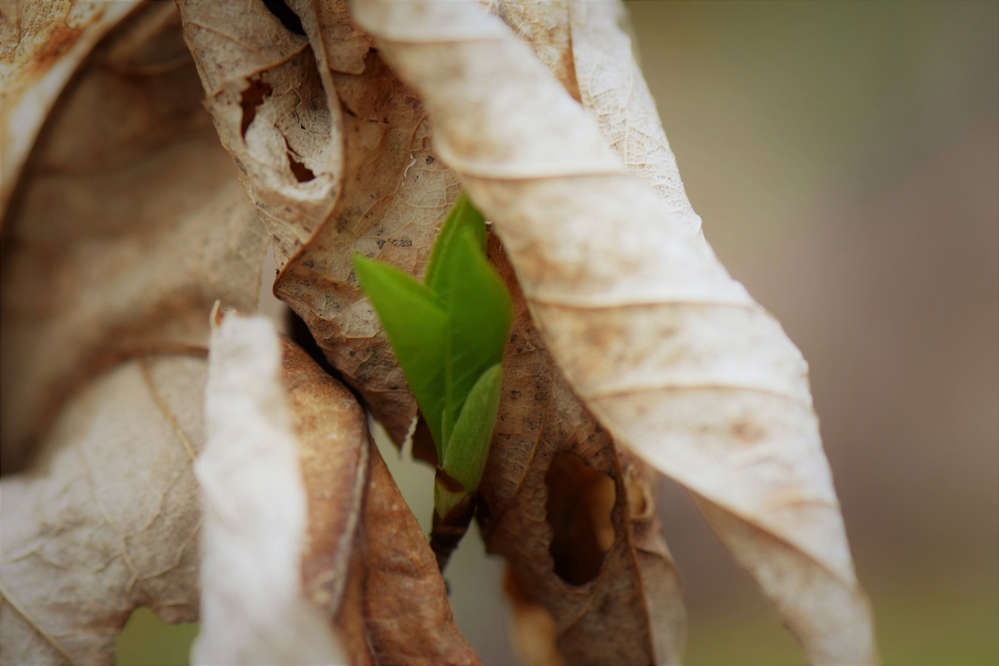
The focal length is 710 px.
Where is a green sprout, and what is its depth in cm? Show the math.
Position in the image: (449, 356)
Endpoints: (446, 560), (459, 195)
Apparent size = sqrt((459 - 446)^2 + (560 - 195)^2) = 365 px
Real size ≈ 3.2 cm
Distance = focal length * real size / apparent size = 710 * 3.2 / 365 = 6.2 cm
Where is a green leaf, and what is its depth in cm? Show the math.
Position in the image: (470, 320)
Endpoints: (444, 446), (475, 230)
Apparent size = sqrt((475 - 444)^2 + (446 - 230)^2) = 218 px
Real size ≈ 1.8 cm
Distance = focal length * real size / apparent size = 710 * 1.8 / 218 = 5.9 cm
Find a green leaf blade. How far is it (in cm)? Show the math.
Position in the image: (412, 333)
Endpoints: (383, 263), (441, 456)
Apparent size = sqrt((441 - 383)^2 + (456 - 263)^2) = 202 px
Real size ≈ 1.7 cm
Distance = focal length * real size / apparent size = 710 * 1.7 / 202 = 6.0 cm
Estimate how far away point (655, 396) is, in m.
0.059
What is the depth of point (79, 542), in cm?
8.7
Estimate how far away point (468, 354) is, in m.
0.062
